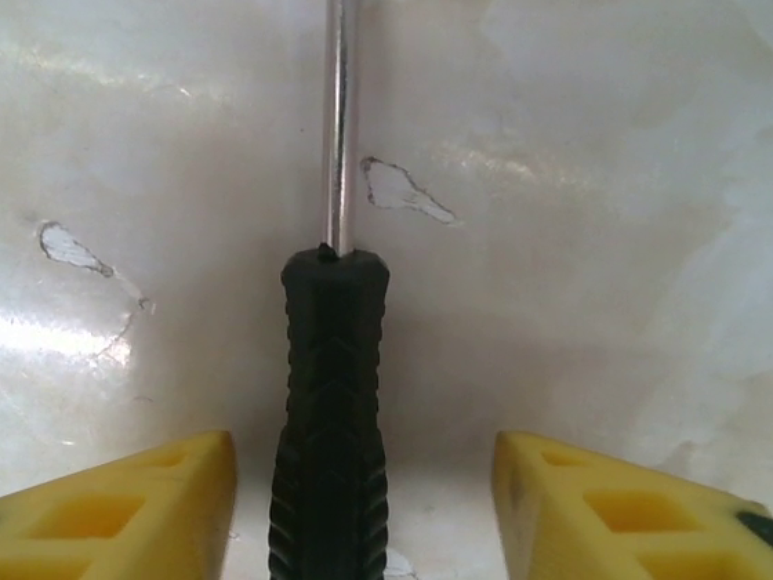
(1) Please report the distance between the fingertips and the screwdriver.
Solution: 0.014 meters.
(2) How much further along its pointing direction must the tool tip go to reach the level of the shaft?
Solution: 0.013 meters.
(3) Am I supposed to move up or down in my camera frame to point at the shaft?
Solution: Up.
